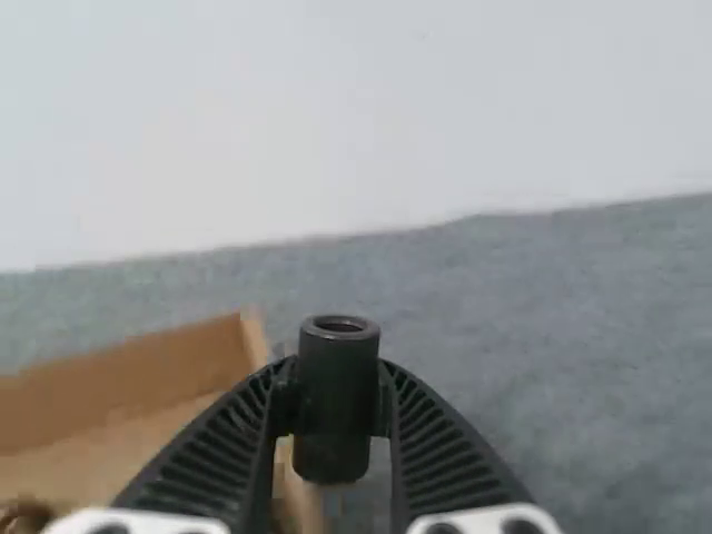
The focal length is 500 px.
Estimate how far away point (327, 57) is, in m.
0.281
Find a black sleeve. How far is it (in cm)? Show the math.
Location: (335, 394)
Opposite edges: (295, 399), (379, 400)
Apparent size = √((379 - 295)² + (400 - 399)²) = 84 px
Real size ≈ 1.9 cm
Depth = focal length · real size / apparent size = 500 · 1.9 / 84 = 11.3 cm
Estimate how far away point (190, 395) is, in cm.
21.7
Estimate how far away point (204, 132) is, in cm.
30.0
